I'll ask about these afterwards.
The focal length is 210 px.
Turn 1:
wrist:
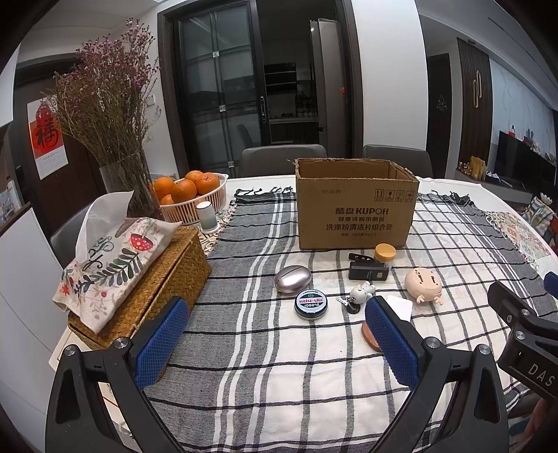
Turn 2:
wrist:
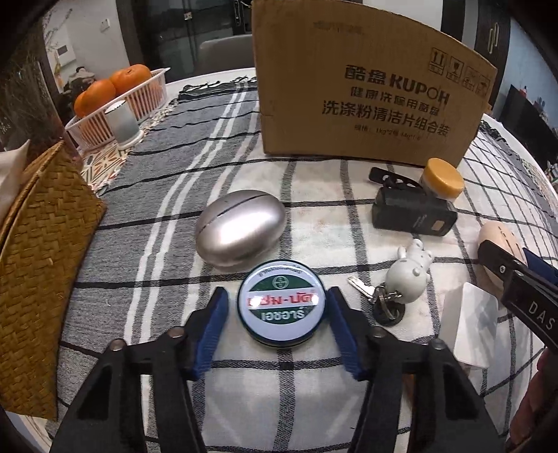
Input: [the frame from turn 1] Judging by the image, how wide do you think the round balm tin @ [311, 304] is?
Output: about 0.048 m
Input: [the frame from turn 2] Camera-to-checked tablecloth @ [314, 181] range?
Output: about 0.178 m
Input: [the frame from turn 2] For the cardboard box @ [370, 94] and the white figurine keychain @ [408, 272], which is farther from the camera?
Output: the cardboard box
